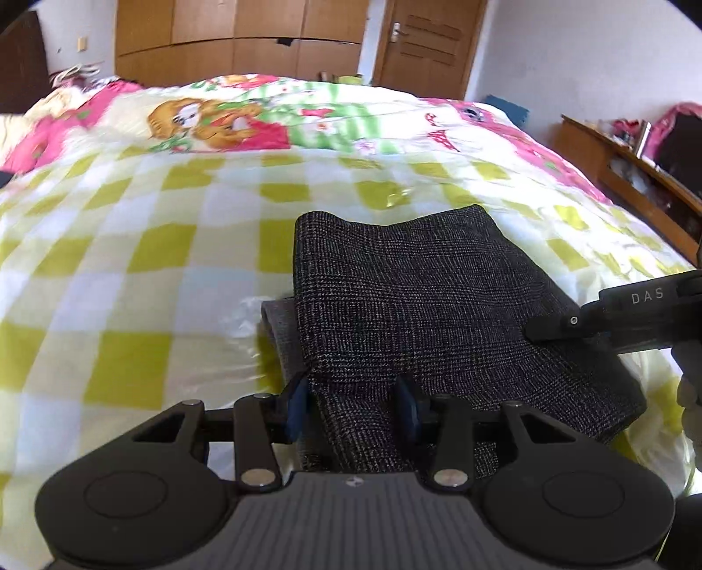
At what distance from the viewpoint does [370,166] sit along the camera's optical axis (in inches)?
16.60

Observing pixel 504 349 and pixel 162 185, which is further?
pixel 162 185

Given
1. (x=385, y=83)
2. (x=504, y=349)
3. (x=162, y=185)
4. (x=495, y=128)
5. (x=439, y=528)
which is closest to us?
(x=439, y=528)

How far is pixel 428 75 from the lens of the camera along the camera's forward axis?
2301 millimetres

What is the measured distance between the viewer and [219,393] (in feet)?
0.532

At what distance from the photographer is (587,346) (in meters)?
0.184

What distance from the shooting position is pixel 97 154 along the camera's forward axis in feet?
1.117

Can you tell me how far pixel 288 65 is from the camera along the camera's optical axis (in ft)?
5.392

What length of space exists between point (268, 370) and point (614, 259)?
0.489 meters

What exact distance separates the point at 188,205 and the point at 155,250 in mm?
63

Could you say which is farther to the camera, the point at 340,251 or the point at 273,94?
the point at 273,94

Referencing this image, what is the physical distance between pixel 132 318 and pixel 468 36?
3225mm

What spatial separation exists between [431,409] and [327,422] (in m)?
0.046

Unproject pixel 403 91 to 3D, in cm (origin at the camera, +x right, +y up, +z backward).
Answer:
(42.3, 185.9, -238.5)

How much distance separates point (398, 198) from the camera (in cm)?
35.3

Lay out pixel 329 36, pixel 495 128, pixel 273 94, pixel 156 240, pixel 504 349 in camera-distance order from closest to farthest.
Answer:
pixel 504 349 → pixel 156 240 → pixel 273 94 → pixel 495 128 → pixel 329 36

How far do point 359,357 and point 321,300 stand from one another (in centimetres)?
3.5

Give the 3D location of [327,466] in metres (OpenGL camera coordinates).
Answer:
(-0.011, -0.068, -0.125)

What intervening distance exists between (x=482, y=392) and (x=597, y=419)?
7.7cm

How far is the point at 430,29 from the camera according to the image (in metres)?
1.964

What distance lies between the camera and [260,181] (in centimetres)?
34.8

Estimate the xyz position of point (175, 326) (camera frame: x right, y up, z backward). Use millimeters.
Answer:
(-113, -14, -183)

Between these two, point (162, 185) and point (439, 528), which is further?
point (162, 185)
